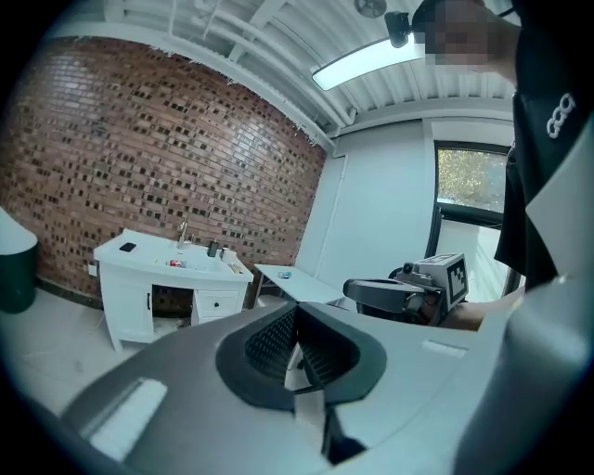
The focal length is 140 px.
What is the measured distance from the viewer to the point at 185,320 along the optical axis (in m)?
0.878

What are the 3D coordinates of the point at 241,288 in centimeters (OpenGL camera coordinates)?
(-40.6, -38.7, -95.3)

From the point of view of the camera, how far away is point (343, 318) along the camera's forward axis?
2.87 inches

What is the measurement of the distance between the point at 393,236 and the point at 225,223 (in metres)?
1.532

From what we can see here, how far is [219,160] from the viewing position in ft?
3.492

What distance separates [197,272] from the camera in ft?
2.336

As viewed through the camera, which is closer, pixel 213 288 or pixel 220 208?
pixel 213 288

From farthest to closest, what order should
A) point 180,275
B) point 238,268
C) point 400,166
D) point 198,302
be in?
1. point 400,166
2. point 238,268
3. point 198,302
4. point 180,275

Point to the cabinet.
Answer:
[157, 288]

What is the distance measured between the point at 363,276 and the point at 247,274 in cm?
102.9

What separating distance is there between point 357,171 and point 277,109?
116.3 centimetres

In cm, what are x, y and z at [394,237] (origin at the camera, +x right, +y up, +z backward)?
(86.6, -1.5, -110.0)

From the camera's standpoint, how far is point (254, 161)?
50.03 inches

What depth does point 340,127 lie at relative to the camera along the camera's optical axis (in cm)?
149.1

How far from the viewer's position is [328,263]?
1.539 m

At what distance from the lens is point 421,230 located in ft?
3.092

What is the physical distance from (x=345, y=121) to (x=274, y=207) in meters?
1.371

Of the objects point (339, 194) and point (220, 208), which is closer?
point (220, 208)
